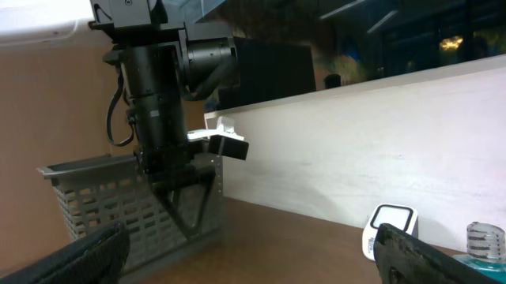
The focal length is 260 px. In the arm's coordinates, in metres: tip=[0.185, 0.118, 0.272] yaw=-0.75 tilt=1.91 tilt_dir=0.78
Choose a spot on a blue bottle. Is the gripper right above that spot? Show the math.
Blue bottle: pixel (484, 259)
Spot straight below the gripper: below the picture
Gap right in the picture ≈ 0.243 m
Gap up in the picture ≈ 0.184 m
Picture right, in the arm's axes = (cos(yaw), sin(yaw)) = (cos(-0.75), sin(-0.75)) = (0.732, -0.682)
Picture up, in the arm's axes = (-sin(yaw), cos(yaw)) = (0.682, 0.732)
Move = gap right * picture right + gap up * picture up = 0.243 * (0.732, -0.682) + 0.184 * (0.682, 0.732) = (0.303, -0.031) m
Target = tip + move = (0.185, 0.118) + (0.303, -0.031) = (0.488, 0.087) m
Distance to move = sqrt(0.303^2 + (-0.031)^2) = 0.305 m
Lined up (within 0.02 m)? 0.305 >= 0.02, so no
